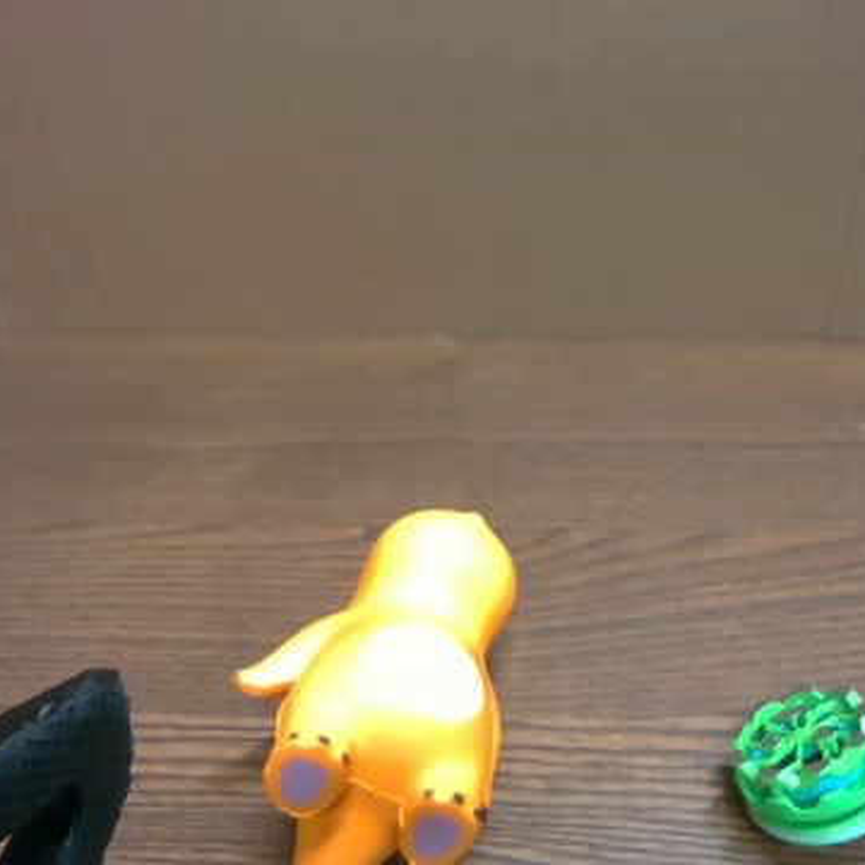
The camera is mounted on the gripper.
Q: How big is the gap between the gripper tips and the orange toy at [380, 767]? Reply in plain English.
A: The gap is 0.140 m.
